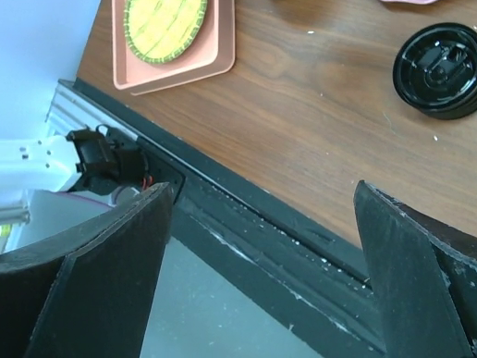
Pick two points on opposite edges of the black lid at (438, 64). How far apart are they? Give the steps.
True size ≈ 10.0 cm
Opposite edges: (416, 33), (472, 112)
Size in the image = √((472 − 416)² + (112 − 33)²) = 97 px
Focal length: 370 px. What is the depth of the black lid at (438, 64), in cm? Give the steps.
Depth = focal length × true size ÷ size in the image = 370 × 10.0 ÷ 97 = 38.1 cm
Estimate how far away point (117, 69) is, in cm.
62.9
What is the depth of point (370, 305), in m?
0.444
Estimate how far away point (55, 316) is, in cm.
6.6
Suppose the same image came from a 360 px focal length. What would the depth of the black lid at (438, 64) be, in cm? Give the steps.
Depth = focal length × true size ÷ size in the image = 360 × 10.0 ÷ 97 = 37.1 cm
